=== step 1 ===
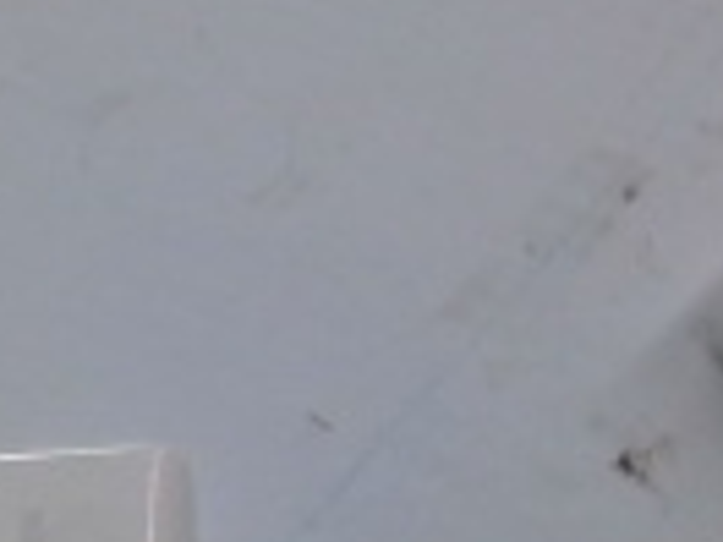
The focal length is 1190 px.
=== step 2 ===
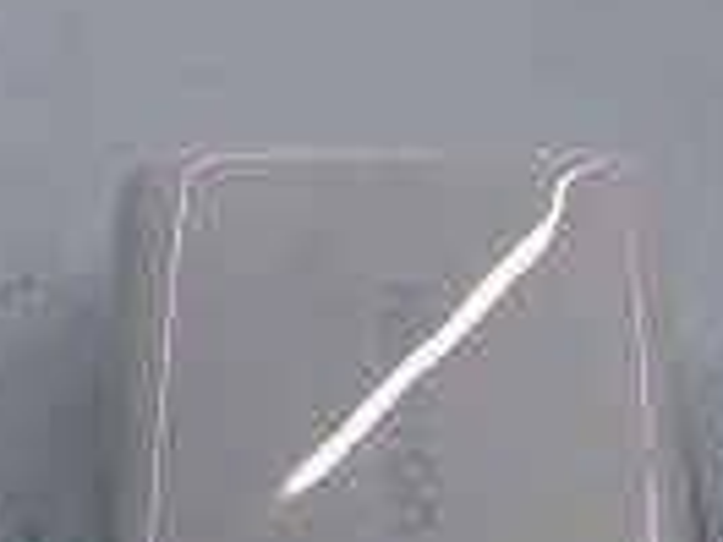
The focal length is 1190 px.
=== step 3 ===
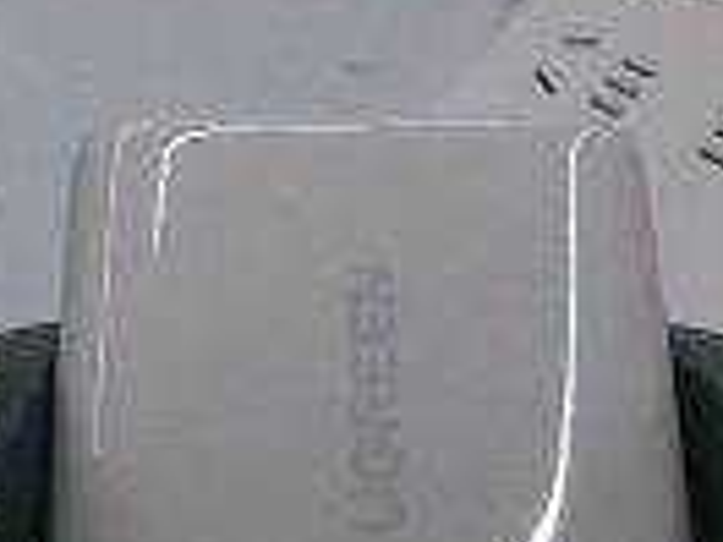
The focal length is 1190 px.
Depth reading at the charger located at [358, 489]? Approximately 9.3 centimeters.
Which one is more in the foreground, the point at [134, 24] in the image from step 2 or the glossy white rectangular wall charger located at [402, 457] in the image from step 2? The glossy white rectangular wall charger located at [402, 457] in the image from step 2.
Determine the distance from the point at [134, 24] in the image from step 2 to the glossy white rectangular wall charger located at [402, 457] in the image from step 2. Approximately 7.3 centimeters.
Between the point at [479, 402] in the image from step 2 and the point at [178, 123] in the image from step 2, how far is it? Approximately 5.9 centimeters.
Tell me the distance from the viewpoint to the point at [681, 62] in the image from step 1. Approximately 31.0 centimeters.
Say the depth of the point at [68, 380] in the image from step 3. Approximately 10.0 centimeters.
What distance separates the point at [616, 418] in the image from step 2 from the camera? Approximately 9.2 centimeters.
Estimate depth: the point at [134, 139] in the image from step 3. Approximately 11.2 centimeters.
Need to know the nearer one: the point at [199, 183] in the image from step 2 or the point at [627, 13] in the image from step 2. The point at [199, 183] in the image from step 2.
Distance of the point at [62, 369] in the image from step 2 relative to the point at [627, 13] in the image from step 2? Approximately 7.7 centimeters.
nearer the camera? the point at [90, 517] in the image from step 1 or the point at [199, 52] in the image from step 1 The point at [90, 517] in the image from step 1.
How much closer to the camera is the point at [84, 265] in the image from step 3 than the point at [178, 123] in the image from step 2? 2.8 centimeters.
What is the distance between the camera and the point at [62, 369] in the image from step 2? Approximately 11.9 centimeters.
